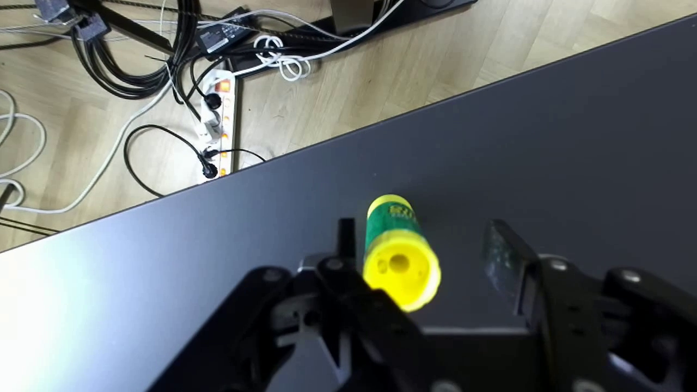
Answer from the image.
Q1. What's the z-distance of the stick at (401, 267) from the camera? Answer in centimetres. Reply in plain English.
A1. In this image, the depth of the stick at (401, 267) is roughly 17.5 centimetres.

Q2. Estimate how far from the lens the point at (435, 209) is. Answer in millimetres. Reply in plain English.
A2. Seen from the camera, the point at (435, 209) lies at a depth of 278 millimetres.

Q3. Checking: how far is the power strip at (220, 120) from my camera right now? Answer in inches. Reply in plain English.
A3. The range from the camera to the power strip at (220, 120) is 44.8 inches.

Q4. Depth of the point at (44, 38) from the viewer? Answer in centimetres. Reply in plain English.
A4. The distance between the lens and the point at (44, 38) is 112.4 centimetres.

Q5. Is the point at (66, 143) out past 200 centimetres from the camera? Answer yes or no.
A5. no

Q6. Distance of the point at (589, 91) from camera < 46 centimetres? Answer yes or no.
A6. yes

